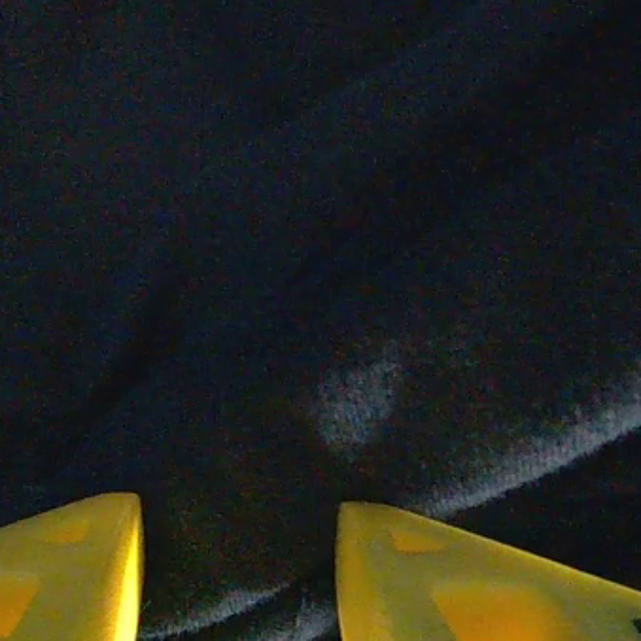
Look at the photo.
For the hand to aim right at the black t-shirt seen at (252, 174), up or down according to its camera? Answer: up
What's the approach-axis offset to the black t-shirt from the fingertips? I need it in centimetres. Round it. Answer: 3 centimetres
